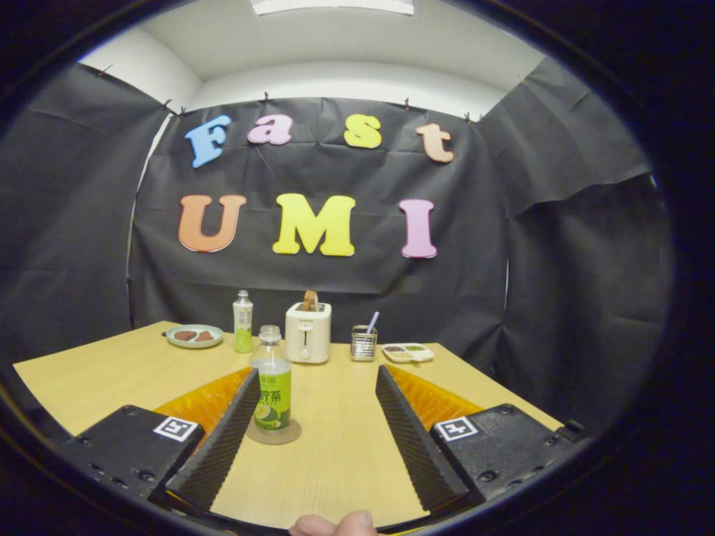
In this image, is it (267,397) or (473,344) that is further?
(473,344)

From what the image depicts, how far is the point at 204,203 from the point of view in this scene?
86.5cm

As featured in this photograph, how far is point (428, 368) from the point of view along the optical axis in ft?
1.88

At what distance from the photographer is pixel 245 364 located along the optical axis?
0.53 meters

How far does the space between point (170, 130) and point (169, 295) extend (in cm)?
114.1

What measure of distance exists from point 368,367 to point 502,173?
1092 millimetres

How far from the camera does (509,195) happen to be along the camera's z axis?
0.87 metres

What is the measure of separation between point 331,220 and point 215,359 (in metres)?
0.70

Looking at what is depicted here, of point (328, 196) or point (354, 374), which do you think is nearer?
point (354, 374)

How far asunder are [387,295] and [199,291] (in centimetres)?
77.1

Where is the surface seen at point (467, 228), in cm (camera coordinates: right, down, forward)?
(47.7, -19.4, 94.2)

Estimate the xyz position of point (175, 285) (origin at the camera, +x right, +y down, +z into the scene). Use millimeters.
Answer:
(-772, 84, 809)

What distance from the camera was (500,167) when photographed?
2.941 feet

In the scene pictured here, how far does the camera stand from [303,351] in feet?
1.95

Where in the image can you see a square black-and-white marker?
(177, 427)

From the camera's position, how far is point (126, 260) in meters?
0.76

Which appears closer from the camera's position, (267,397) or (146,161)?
(267,397)

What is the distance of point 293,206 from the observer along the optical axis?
92.3cm
